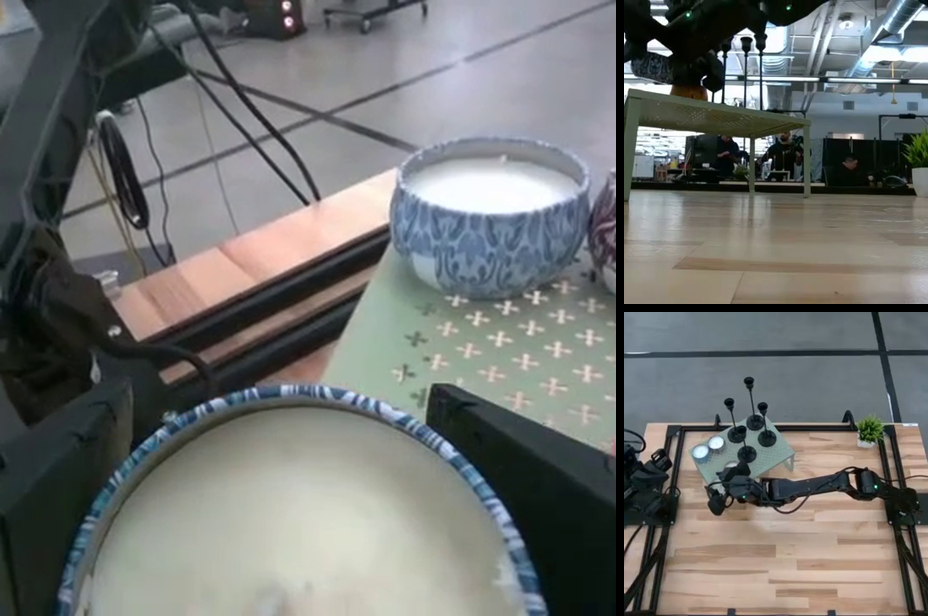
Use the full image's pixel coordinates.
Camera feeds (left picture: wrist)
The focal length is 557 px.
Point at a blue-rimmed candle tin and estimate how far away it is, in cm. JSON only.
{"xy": [298, 512], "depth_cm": 7.6}
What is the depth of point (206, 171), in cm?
269.3
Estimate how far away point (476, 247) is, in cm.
16.6
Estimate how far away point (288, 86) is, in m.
3.516
